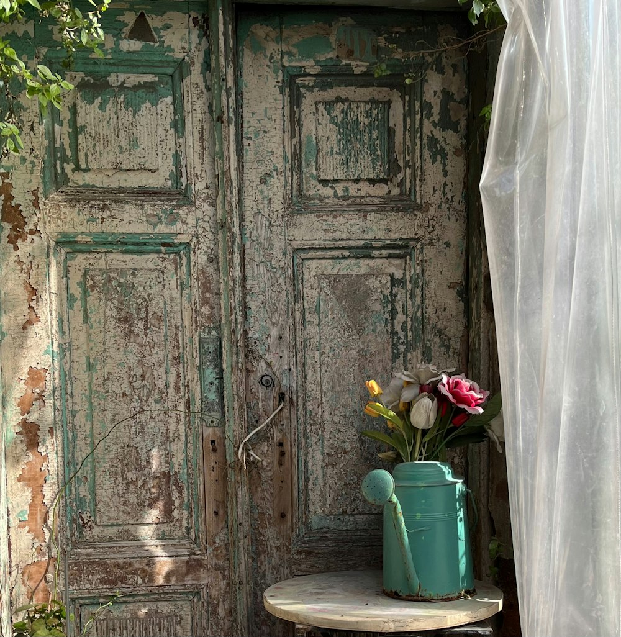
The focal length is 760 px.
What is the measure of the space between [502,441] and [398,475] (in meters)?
0.33

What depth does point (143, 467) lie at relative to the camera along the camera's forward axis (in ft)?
6.99

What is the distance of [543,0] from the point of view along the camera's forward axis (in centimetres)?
146

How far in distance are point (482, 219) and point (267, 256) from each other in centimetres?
62

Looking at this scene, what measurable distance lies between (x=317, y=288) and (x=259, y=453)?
0.50m

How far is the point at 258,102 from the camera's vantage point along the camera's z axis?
7.07 feet

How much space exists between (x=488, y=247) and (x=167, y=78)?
106cm

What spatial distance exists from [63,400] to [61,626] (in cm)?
60

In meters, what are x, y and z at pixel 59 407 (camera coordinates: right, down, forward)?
(-0.69, 0.25, 2.10)

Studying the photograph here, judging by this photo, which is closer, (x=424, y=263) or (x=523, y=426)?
(x=523, y=426)

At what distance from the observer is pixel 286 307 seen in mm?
2170

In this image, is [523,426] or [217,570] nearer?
[523,426]

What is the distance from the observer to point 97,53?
1.90 metres

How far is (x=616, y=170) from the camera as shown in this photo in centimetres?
132

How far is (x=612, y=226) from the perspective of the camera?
1.32 meters

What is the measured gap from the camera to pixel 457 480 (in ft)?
6.18

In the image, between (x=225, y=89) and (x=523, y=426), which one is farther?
(x=225, y=89)

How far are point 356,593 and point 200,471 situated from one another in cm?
55

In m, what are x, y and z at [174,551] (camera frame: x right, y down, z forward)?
(-0.38, 0.65, 2.13)

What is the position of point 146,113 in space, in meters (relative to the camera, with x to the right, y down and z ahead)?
(-0.46, -0.57, 2.12)

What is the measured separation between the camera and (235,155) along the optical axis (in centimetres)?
212
